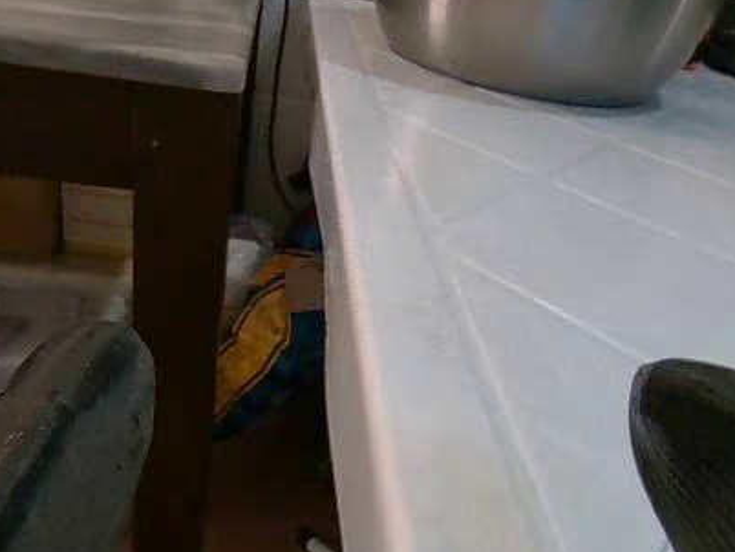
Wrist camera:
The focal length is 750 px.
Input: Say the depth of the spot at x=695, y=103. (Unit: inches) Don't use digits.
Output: twenty-two inches
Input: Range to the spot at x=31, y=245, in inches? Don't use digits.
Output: thirty-six inches
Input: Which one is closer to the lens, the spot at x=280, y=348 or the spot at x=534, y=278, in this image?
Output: the spot at x=534, y=278
